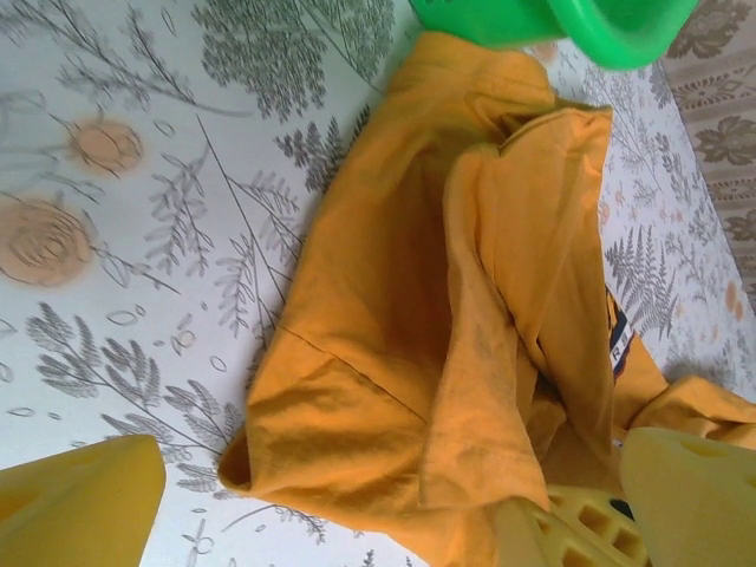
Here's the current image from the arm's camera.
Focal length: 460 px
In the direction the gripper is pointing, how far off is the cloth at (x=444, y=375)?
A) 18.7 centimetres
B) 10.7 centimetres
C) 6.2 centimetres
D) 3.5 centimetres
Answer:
C
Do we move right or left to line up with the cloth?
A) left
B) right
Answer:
B
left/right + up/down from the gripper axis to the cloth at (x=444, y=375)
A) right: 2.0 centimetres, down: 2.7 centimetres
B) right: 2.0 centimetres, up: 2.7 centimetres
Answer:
A
